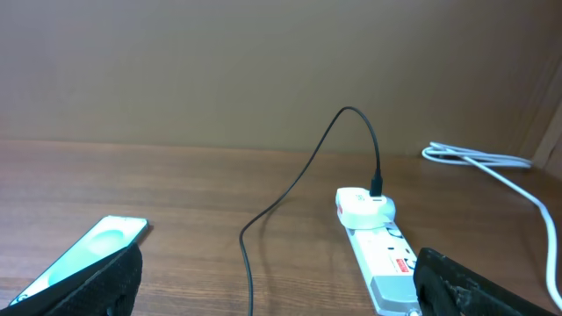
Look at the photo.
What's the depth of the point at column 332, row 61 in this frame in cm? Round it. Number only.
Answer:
56
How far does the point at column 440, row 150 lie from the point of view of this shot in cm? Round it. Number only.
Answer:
62
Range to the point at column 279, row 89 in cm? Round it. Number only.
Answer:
59
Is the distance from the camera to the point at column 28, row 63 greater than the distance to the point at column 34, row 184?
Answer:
yes
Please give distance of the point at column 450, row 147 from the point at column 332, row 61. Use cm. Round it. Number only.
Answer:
32
